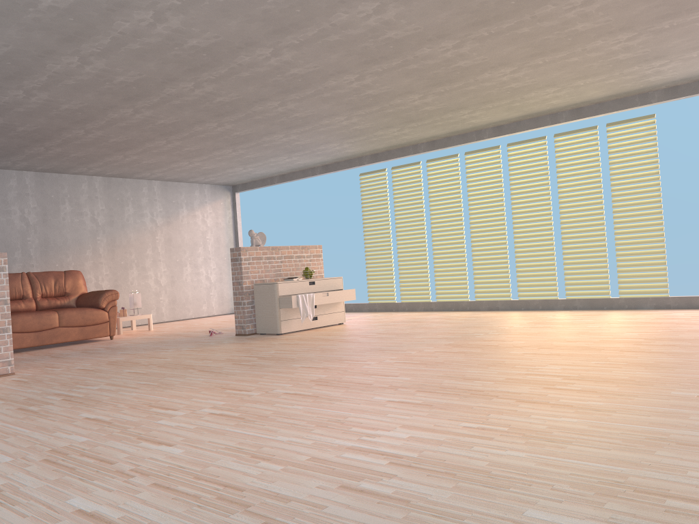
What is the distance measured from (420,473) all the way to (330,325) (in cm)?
569

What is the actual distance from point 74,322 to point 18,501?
592 centimetres

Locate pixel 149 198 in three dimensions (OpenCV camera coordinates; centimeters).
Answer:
(-343, -109, 1038)

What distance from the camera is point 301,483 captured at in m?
2.03

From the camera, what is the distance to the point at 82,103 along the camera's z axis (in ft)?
19.0

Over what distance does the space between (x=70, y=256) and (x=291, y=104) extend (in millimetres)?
4976

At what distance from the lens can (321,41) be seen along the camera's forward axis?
15.3 ft

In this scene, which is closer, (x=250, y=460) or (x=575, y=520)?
(x=575, y=520)

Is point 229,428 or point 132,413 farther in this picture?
point 132,413

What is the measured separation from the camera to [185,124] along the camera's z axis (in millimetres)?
6857

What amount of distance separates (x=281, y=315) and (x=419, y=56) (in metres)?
3.29

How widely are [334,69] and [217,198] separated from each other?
21.7ft

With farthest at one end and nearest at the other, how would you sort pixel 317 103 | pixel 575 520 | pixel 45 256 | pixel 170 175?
pixel 170 175 → pixel 45 256 → pixel 317 103 → pixel 575 520

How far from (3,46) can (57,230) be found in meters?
5.34

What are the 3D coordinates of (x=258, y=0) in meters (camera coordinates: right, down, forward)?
(-0.58, -1.68, 3.89)

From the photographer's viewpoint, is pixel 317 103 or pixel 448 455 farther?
pixel 317 103

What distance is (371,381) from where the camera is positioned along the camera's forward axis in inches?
148

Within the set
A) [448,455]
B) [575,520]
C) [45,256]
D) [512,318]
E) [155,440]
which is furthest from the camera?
[45,256]

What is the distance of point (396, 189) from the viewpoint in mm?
9242

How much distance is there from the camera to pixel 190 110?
632cm

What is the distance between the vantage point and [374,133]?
7.99 m

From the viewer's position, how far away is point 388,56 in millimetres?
5111

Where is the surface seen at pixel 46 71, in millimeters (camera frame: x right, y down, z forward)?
(-2446, -1538, 4881)
